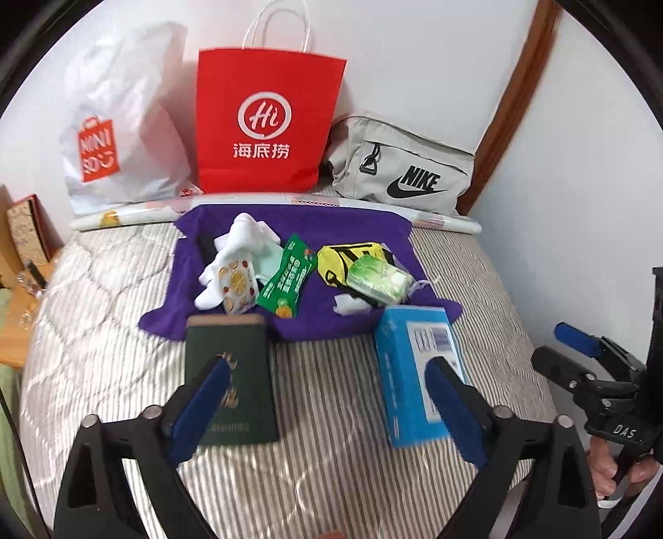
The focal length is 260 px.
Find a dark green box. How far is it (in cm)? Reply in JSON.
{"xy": [237, 373], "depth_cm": 19.8}
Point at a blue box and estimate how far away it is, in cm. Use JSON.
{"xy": [414, 373], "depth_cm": 24.2}
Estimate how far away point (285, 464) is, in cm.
21.0
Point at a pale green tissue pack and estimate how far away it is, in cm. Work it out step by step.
Pixel: (379, 282)
Edges: (351, 266), (407, 294)
Size in pixels = √((407 - 351)² + (294 - 266)²) = 63 px
Real size ≈ 8.0 cm
Depth = focal length × real size / size in pixels = 260 × 8.0 / 63 = 33.0 cm
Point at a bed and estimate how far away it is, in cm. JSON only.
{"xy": [332, 477], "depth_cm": 21.1}
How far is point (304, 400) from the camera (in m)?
0.258
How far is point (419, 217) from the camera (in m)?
0.482
